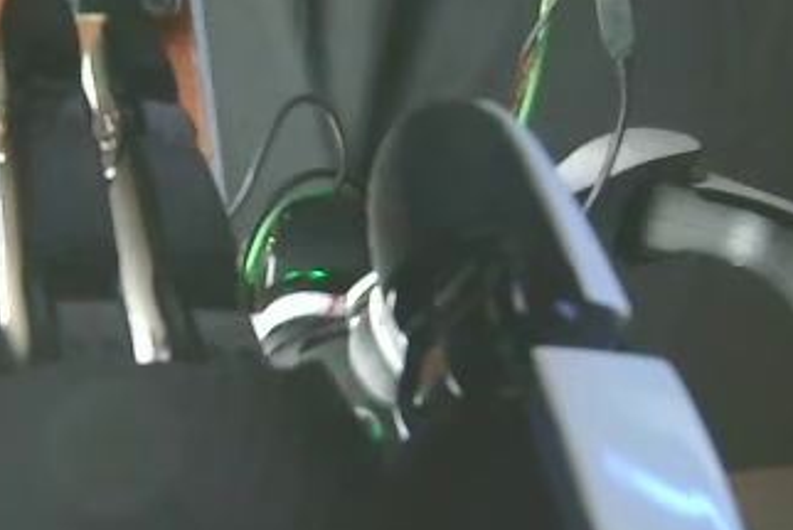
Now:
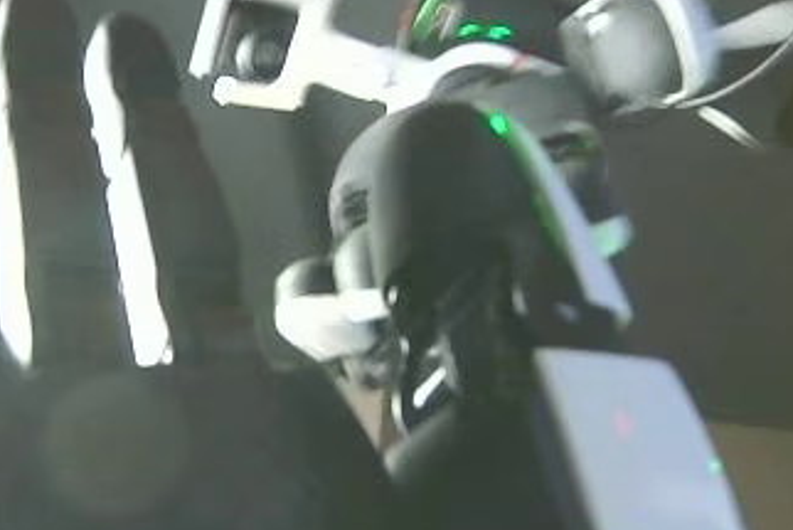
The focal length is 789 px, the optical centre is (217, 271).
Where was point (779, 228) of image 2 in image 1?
[681, 291]
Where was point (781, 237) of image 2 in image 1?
[687, 299]
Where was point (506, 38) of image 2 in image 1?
[323, 281]
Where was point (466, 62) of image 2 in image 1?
[288, 316]
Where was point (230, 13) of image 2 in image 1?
hidden
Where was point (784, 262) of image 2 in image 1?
[697, 320]
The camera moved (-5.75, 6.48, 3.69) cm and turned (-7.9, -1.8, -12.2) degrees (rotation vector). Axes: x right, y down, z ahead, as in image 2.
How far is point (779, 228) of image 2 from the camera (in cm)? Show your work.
In image 1: (681, 291)
Lens distortion: too large to triangulate
Depth ≈ 83.6 cm
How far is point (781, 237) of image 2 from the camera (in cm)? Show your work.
In image 1: (687, 299)
Lens distortion: too large to triangulate
Depth ≈ 84.3 cm
